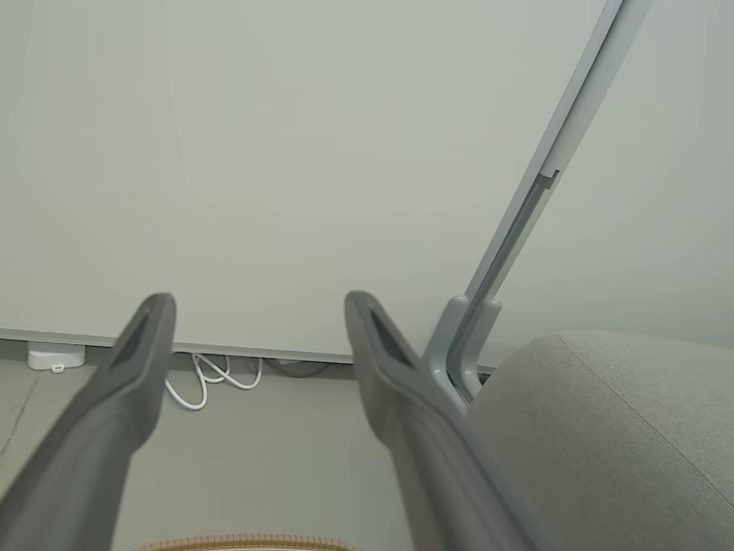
Query: Is the point at (213, 261) out past 110 cm from the camera?
Result: No
Query: Is the point at (458, 30) out past 40 cm from the camera?
Result: Yes
Query: Is the point at (552, 306) out past 200 cm from the camera?
Result: No
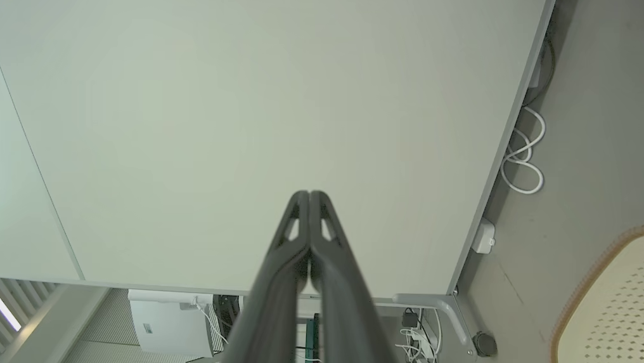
Query: Is the point at (266, 6) out past 80 cm from the camera?
Result: No
Query: Is the point at (591, 174) out past 90 cm from the camera?
Result: No
Query: Is the point at (208, 135) out past 40 cm from the camera?
Result: Yes
